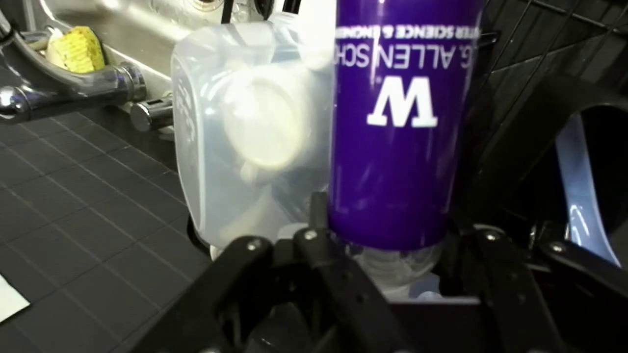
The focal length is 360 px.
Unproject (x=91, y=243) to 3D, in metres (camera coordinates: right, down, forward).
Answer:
(-0.278, 0.083, 0.447)

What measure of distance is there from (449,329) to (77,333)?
40.1 cm

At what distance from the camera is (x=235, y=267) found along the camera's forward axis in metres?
0.104

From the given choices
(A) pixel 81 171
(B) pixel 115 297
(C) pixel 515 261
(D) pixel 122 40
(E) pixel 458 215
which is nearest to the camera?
(C) pixel 515 261

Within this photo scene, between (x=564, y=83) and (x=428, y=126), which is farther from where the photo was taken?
(x=564, y=83)

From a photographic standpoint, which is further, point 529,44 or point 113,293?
point 113,293

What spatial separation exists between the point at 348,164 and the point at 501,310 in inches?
2.54

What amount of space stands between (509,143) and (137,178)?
52.3 cm

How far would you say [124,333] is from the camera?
14.46 inches

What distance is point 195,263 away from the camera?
0.455 metres

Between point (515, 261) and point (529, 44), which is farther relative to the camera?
point (529, 44)

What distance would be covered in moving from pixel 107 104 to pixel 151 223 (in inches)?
7.65

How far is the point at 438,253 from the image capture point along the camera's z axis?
14.2 centimetres

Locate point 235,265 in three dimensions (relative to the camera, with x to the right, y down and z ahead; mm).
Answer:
(-23, 26, 105)

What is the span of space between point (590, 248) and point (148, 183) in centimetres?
54.8

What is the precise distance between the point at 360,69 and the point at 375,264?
0.237ft

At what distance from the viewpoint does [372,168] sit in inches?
4.79

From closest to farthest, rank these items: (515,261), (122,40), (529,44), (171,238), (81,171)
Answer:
1. (515,261)
2. (529,44)
3. (171,238)
4. (81,171)
5. (122,40)

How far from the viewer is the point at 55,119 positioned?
0.643 m

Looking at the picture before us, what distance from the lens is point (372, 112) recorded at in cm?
11.6

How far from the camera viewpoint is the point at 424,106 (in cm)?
11.2

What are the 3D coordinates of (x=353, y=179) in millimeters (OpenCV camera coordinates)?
(14, 1, 127)

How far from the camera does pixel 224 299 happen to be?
91mm
